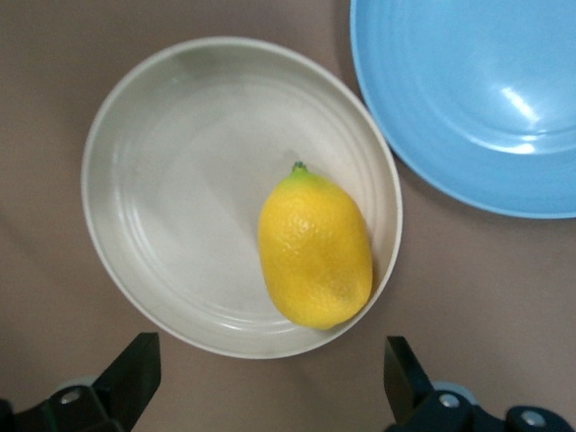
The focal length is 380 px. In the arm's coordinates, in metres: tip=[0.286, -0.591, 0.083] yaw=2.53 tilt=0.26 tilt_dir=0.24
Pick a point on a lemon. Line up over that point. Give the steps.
Lemon: pixel (312, 239)
Going straight down, the gripper lands at: (290, 308)
Offset right in the picture ≈ 0.012 m
Offset up in the picture ≈ 0.039 m
Picture right, in the arm's axes = (cos(yaw), sin(yaw)) = (cos(2.53), sin(2.53)) = (-0.819, 0.574)
Picture up, in the arm's axes = (-sin(yaw), cos(yaw)) = (-0.574, -0.819)
Move = offset right * picture right + offset up * picture up = 0.012 * (-0.819, 0.574) + 0.039 * (-0.574, -0.819) = (-0.032, -0.025) m
Target = tip + move = (0.286, -0.591) + (-0.032, -0.025) = (0.254, -0.616) m
Distance to move = sqrt((-0.032)^2 + (-0.025)^2) = 0.041 m
Lined up before moving (within 0.02 m)? 0.041 >= 0.02, so no
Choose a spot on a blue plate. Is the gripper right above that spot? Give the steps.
Blue plate: pixel (483, 65)
Going straight down, the gripper lands at: (290, 308)
Offset right in the picture ≈ 0.095 m
Offset up in the picture ≈ 0.122 m
Picture right, in the arm's axes = (cos(yaw), sin(yaw)) = (cos(2.53), sin(2.53)) = (-0.819, 0.574)
Picture up, in the arm's axes = (-sin(yaw), cos(yaw)) = (-0.574, -0.819)
Move = offset right * picture right + offset up * picture up = 0.095 * (-0.819, 0.574) + 0.122 * (-0.574, -0.819) = (-0.148, -0.045) m
Target = tip + move = (0.286, -0.591) + (-0.148, -0.045) = (0.138, -0.636) m
Distance to move = sqrt((-0.148)^2 + (-0.045)^2) = 0.155 m
Lined up (within 0.02 m)? 0.155 >= 0.02, so no
